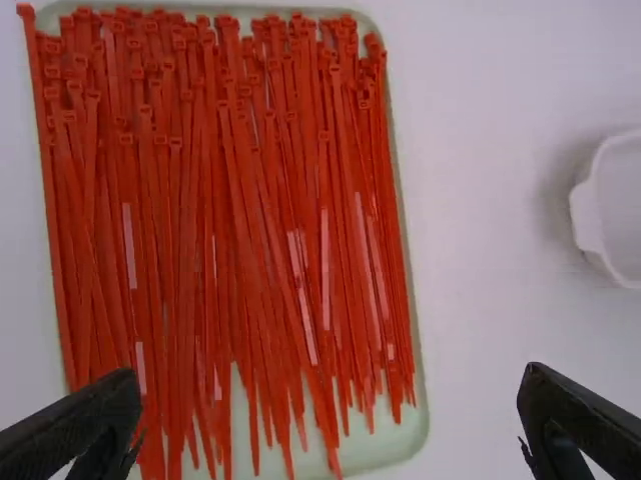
Input: How far away does the spot at pixel <189, 22> sit from the point where this was shot?
A. 296 mm
B. 157 mm
Output: A.
Input: Tell me how far it is between the pale tray near <411, 435> and the spot at pixel <175, 438>.
A. 324 mm
B. 187 mm
Output: B.
Input: checking depth order, the spot at pixel <161, 425> or the pale tray near <411, 435> nearer the camera?
A. the spot at pixel <161, 425>
B. the pale tray near <411, 435>
Output: A.
